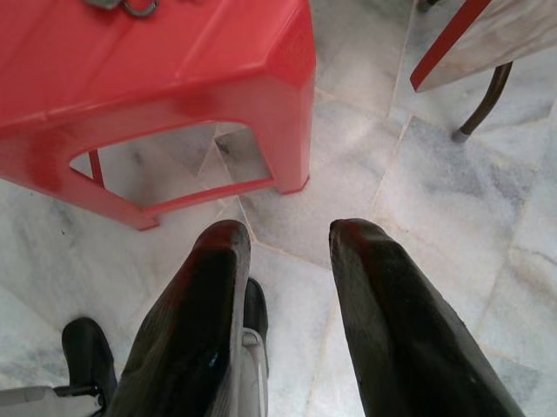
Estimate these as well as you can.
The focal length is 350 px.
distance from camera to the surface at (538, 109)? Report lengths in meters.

about 0.676 m

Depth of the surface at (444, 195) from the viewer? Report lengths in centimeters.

about 66.2 cm

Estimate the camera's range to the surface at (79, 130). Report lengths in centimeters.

about 23.7 cm

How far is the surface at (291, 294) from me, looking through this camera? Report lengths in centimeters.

about 64.2 cm

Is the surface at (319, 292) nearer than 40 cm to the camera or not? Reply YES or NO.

NO

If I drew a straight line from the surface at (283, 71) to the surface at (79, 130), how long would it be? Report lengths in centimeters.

about 14.3 cm

